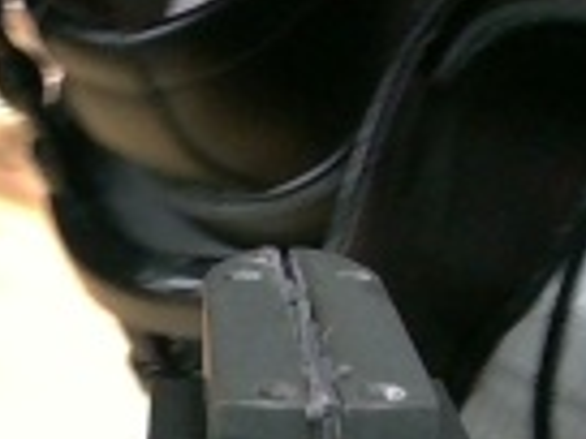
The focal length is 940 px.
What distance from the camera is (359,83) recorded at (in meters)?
0.205

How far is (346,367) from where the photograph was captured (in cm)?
8.8

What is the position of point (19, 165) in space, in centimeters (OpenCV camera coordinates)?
(-13.4, -2.6, 44.9)

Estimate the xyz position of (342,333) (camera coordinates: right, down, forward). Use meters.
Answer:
(0.005, 0.012, 0.095)

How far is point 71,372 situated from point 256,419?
297 millimetres

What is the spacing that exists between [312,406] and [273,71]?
11.6cm

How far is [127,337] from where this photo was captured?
371 millimetres

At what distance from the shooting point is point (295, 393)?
0.275 feet

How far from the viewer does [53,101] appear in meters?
0.262

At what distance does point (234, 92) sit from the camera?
0.619 feet

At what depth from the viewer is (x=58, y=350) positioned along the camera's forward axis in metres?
0.372

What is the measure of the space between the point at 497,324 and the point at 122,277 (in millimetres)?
108

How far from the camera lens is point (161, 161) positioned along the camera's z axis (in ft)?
0.680

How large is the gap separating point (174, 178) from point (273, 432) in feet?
0.453

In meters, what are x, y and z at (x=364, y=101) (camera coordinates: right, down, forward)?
(0.015, -0.025, 0.208)

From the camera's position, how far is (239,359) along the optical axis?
0.089 metres
